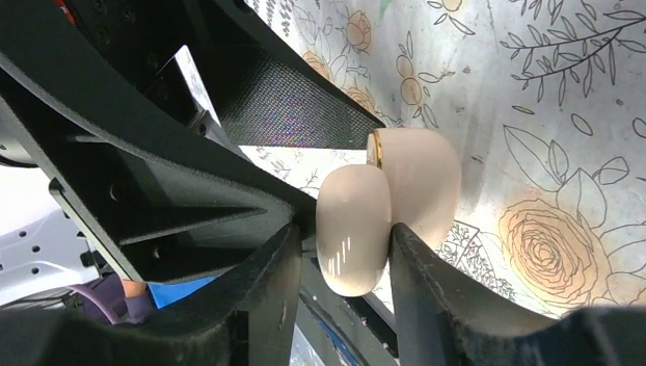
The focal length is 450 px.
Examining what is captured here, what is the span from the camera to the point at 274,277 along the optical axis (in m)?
0.100

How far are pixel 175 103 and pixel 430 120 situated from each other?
0.103 metres

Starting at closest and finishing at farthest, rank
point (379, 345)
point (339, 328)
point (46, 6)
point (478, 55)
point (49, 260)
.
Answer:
point (46, 6)
point (478, 55)
point (379, 345)
point (339, 328)
point (49, 260)

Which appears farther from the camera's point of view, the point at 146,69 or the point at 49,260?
the point at 49,260

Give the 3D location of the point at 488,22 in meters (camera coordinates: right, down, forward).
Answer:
(0.050, -0.048, 0.132)

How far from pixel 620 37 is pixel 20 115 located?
0.483 feet

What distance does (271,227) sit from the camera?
0.490ft

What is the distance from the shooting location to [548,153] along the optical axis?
0.129 meters

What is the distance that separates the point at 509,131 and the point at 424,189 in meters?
0.033

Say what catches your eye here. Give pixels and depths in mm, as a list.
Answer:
- case lid [354, 230]: 133 mm

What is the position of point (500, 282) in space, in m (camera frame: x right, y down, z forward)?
(0.068, 0.038, 0.168)

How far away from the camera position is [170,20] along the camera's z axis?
0.571 feet

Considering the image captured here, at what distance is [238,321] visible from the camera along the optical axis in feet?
0.241

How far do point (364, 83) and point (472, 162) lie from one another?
67 mm

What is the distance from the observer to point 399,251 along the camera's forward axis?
0.386ft

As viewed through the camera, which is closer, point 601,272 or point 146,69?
point 601,272

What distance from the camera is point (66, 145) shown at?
12.8cm

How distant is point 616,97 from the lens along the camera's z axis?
10.6 centimetres
